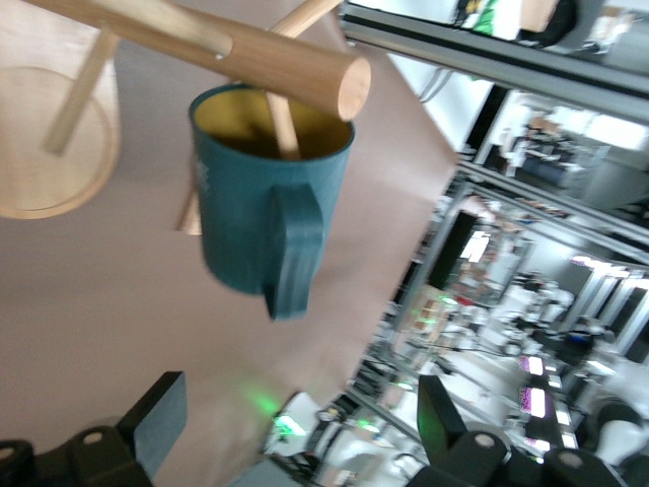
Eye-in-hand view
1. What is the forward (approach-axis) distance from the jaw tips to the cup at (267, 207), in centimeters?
3.0 cm
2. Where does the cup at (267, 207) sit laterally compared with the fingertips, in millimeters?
Left: 19 mm
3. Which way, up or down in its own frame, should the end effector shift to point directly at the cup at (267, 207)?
Up
